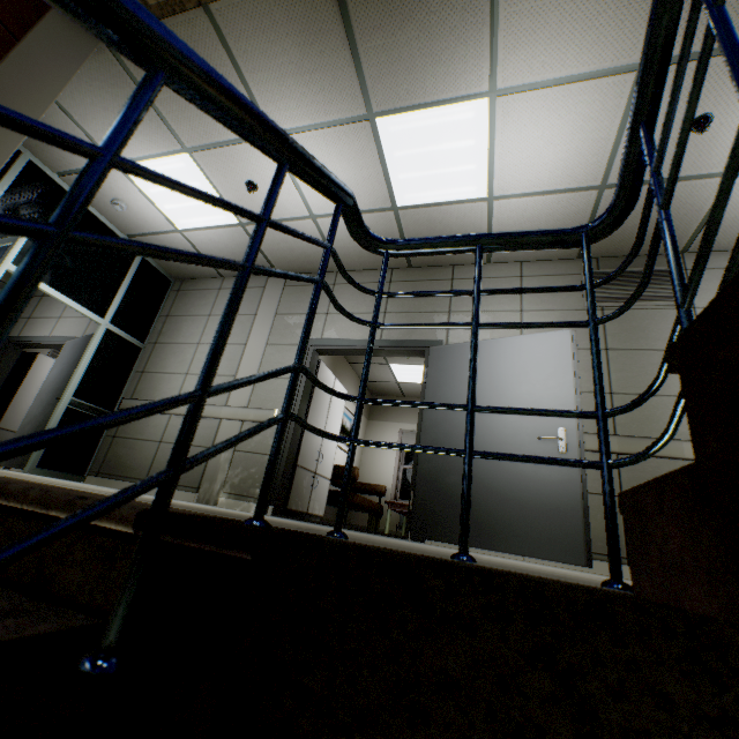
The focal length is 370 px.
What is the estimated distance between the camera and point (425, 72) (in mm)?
2846

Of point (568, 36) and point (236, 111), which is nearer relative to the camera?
point (236, 111)

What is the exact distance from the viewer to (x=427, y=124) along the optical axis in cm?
320

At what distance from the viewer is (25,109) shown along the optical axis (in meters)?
2.48

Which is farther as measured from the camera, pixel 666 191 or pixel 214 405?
pixel 214 405

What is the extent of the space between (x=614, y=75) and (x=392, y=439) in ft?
25.2

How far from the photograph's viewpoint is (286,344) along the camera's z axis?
4.96 meters

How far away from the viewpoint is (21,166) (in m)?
4.10

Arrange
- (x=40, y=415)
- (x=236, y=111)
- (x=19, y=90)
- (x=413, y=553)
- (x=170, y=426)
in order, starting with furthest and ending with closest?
1. (x=40, y=415)
2. (x=170, y=426)
3. (x=19, y=90)
4. (x=413, y=553)
5. (x=236, y=111)

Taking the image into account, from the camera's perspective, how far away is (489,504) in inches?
127

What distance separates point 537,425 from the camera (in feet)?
10.8

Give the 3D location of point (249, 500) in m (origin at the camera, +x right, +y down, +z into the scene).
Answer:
(-1.34, 1.47, 4.16)

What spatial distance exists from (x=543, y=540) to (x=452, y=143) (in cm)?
346

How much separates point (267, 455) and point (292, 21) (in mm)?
3960

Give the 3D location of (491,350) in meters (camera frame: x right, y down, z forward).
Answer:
(1.26, -0.20, 3.83)

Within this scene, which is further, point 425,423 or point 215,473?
point 215,473

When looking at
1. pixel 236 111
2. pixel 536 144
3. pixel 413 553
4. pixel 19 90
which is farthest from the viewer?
pixel 536 144

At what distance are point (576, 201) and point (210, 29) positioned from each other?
349 cm

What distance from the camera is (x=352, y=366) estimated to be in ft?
27.2

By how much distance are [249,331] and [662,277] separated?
501cm

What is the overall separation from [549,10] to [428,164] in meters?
1.33

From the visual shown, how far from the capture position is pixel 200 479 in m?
4.43

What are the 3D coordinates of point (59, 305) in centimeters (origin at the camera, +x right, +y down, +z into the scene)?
(-567, -117, 675)
